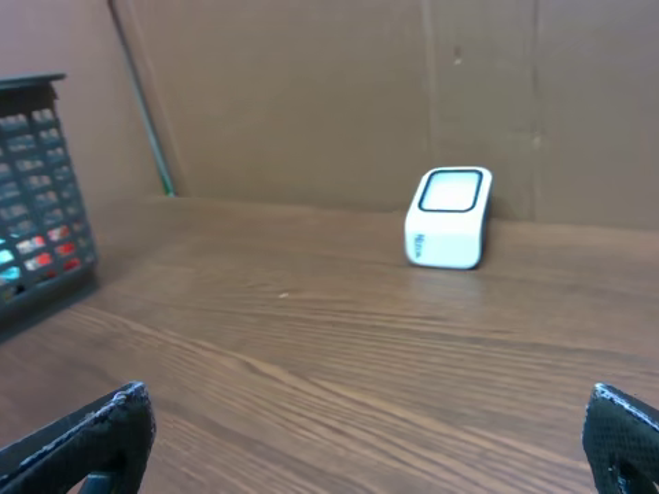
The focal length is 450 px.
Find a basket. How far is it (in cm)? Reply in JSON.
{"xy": [11, 240], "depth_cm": 50.8}
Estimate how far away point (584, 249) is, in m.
0.53
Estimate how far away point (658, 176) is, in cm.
52.4
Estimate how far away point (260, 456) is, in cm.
32.3
